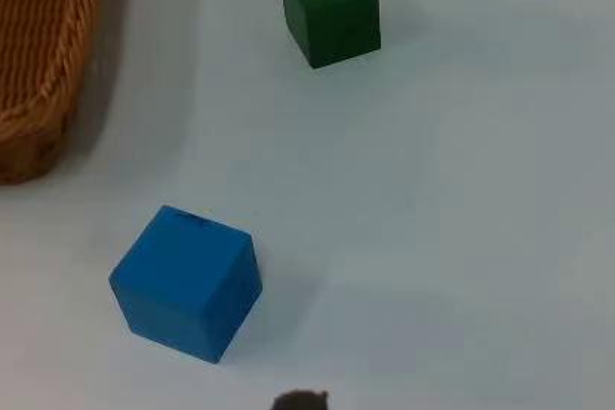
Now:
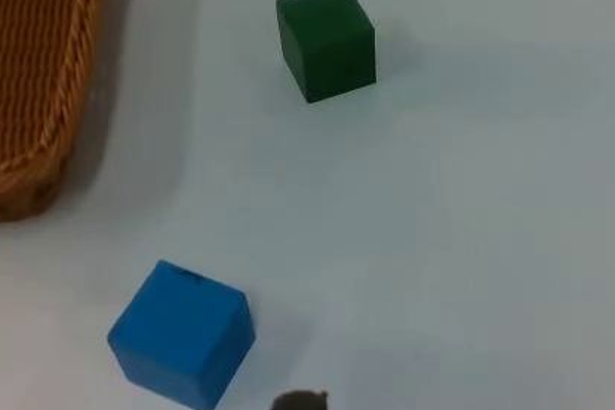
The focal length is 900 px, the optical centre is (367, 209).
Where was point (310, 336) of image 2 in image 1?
[318, 286]
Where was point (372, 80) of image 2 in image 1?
[377, 45]
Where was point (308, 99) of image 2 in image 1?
[313, 65]
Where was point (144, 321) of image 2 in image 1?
[147, 263]
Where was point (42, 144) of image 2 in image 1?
[42, 94]
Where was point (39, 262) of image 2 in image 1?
[40, 222]
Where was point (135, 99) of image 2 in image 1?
[138, 69]
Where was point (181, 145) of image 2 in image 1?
[184, 110]
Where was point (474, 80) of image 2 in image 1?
[480, 43]
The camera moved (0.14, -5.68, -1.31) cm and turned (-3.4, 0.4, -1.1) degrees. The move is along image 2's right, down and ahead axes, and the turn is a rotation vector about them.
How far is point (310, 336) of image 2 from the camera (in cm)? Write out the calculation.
In image 1: (318, 286)
Lens distortion: small
Without the rotation = (318, 286) rotated by (3.4, -0.4, 1.1) degrees = (311, 231)
Disparity in y = 231 − 336 = -105 px
Pixels from centre = 231 − 209 = 22 px
Depth = (focal length × move down − pixels from centre × move ahead) / disparity = (900 × (-5.68) − 22 × (-1.31)) / (-105) = (-5112 − (-28.82)) / (-105) = -5083.18 / (-105) = 48.4 cm
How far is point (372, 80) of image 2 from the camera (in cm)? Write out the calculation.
In image 1: (377, 45)
Lens distortion: small
Without the rotation = (377, 45) rotated by (3.4, -0.4, 1.1) degrees = (375, -11)
Disparity in y = -11 − 80 = -91 px
Pixels from centre = -11 − 209 = -220 px
Depth = (focal length × move down − pixels from centre × move ahead) / disparity = (900 × (-5.68) − (-220) × (-1.31)) / (-91) = (-5112 − 288.2) / (-91) = -5400.2 / (-91) = 59.3 cm
